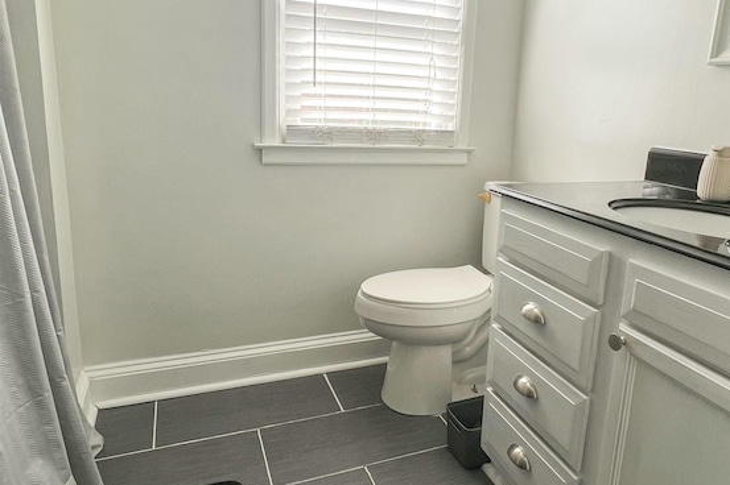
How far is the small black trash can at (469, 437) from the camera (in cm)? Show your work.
Edges: (463, 398), (469, 470)
Real size ≈ 23.6 cm
Apparent size = √((469 - 463)² + (470 - 398)²) = 72 px
Focal length ≈ 550 px
Distance = focal length · real size / apparent size = 550 · 23.6 / 72 = 180.3 cm
